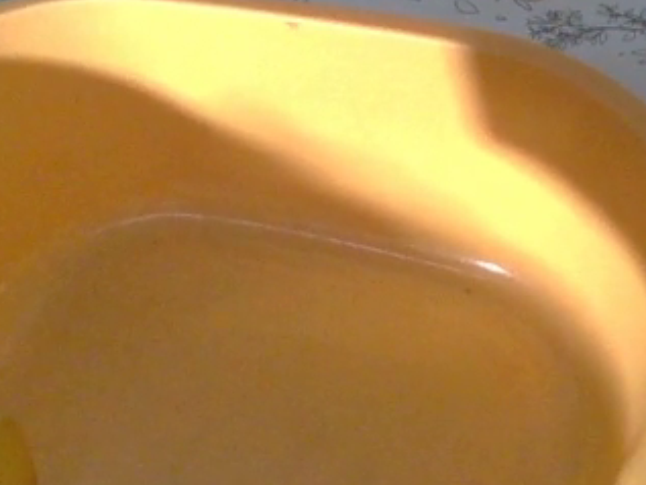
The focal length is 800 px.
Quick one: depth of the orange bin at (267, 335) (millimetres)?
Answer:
183 mm
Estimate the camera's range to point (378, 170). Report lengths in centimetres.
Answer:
17.2 cm
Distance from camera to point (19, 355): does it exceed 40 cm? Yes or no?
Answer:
No
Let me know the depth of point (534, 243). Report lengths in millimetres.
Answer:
167 mm
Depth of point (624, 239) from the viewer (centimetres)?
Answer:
14.3 cm
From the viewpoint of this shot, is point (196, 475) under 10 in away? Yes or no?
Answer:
Yes
